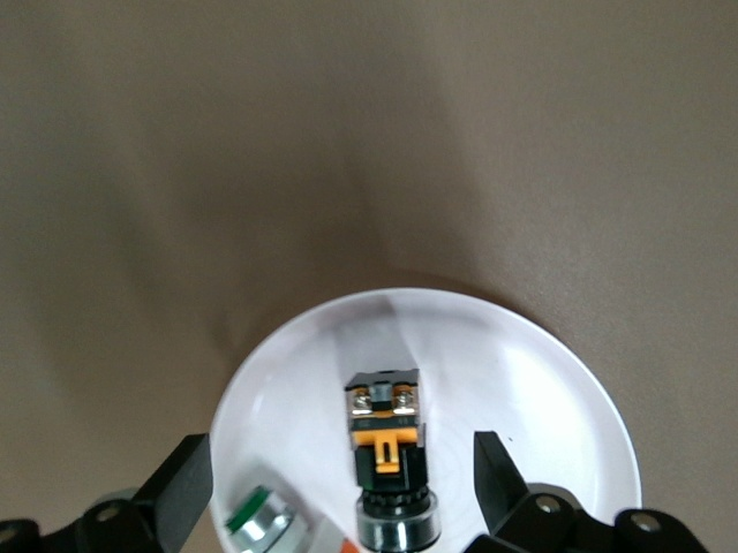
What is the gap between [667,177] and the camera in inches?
6.91

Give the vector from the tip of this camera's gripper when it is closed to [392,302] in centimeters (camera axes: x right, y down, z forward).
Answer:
(2.0, -5.0, 2.5)

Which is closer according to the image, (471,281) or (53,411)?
(471,281)

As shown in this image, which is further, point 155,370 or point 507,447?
point 155,370

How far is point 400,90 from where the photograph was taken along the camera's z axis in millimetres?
186

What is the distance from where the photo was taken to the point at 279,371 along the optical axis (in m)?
0.20

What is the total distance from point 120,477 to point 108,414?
36mm

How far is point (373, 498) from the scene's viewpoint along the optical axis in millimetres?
175

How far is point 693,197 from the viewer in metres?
0.17

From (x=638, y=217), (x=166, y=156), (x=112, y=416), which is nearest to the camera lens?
(x=638, y=217)

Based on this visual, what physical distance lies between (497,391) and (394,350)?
0.156ft

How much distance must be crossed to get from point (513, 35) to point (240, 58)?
0.12 m

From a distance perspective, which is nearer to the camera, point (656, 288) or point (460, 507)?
point (656, 288)

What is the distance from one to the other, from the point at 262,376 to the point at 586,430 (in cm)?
14.2

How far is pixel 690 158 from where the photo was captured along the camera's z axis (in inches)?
6.83

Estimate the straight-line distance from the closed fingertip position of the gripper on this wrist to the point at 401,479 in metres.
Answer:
0.03

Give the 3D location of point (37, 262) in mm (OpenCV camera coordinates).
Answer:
(-168, -8, 223)

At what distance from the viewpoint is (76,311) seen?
223mm

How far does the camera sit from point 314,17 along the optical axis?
0.19 metres

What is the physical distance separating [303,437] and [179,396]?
67mm

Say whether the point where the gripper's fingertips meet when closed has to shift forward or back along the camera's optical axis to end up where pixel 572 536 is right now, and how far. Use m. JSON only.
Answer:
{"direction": "back", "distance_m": 0.068}

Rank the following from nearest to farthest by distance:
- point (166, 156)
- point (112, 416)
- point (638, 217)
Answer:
point (638, 217), point (166, 156), point (112, 416)

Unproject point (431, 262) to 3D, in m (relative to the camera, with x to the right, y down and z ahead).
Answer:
(0.026, -0.007, 0.194)

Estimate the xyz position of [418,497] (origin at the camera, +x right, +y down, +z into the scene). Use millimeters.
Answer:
(18, 86, 174)

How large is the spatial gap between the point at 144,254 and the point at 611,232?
210 mm

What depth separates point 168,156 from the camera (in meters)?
0.20

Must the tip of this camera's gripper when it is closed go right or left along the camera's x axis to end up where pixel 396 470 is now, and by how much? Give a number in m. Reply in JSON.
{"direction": "right", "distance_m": 0.020}
